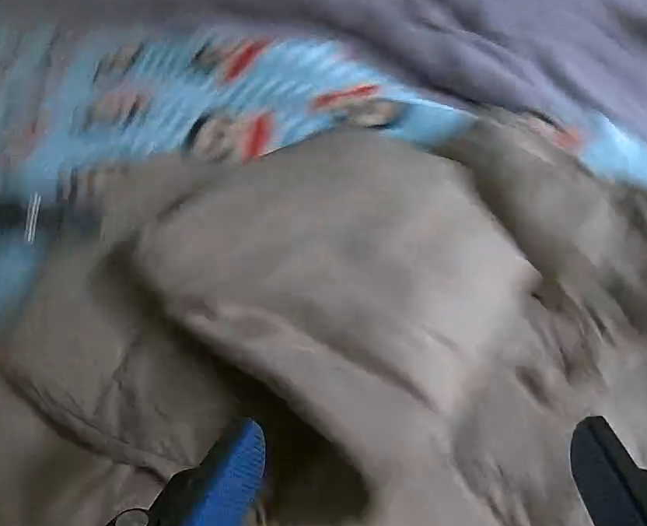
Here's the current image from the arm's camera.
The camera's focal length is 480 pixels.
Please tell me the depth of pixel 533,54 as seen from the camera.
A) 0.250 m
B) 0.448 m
B) 0.448 m

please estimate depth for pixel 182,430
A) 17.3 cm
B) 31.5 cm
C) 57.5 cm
A) 17.3 cm

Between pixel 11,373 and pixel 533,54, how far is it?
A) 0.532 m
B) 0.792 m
A) 0.532 m

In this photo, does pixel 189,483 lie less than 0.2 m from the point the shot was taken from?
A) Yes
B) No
A) Yes

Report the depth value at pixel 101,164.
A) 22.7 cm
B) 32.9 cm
B) 32.9 cm

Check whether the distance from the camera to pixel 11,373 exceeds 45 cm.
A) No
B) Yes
A) No

